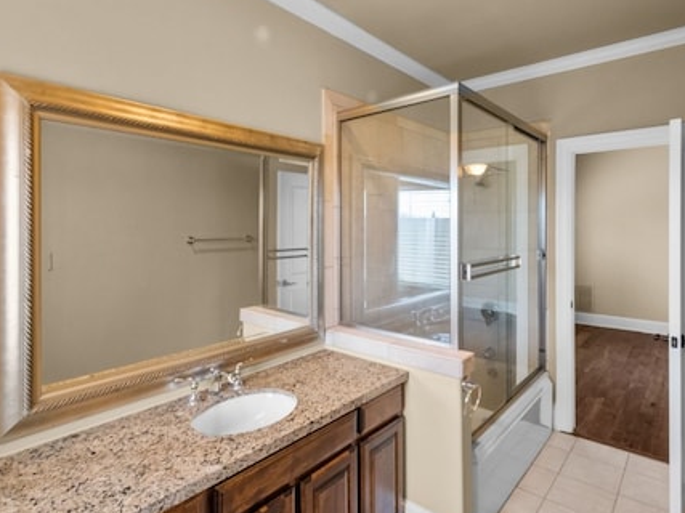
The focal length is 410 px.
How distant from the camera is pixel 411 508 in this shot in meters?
2.03

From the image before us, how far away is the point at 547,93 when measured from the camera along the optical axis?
2850 mm

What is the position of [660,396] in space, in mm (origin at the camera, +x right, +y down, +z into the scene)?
(2699, 1177, 3469)

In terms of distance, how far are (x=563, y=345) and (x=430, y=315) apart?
4.16 ft

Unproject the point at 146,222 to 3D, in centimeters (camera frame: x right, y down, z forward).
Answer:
(-75, -14, 160)

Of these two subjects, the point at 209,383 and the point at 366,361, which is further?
the point at 366,361

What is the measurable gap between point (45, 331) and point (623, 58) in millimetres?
3398

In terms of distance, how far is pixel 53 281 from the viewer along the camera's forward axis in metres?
1.37

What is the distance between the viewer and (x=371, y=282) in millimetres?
2581

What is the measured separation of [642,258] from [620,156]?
142 centimetres

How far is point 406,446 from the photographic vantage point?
2.01 metres

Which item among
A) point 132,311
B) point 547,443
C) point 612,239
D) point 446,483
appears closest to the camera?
point 132,311

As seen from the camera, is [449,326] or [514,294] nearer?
[449,326]

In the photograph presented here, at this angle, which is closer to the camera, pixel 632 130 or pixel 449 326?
pixel 449 326

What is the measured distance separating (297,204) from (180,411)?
1.06 metres

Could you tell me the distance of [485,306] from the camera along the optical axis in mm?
2537

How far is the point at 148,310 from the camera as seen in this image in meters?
1.62

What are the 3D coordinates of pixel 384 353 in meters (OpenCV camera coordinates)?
(0.21, 0.47, 2.07)

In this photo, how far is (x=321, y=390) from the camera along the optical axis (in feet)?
5.73

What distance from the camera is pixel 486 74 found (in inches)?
121

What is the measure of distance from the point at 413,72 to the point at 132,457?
9.05ft

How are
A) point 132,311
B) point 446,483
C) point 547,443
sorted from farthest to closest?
point 547,443
point 446,483
point 132,311

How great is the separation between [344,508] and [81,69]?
73.8 inches
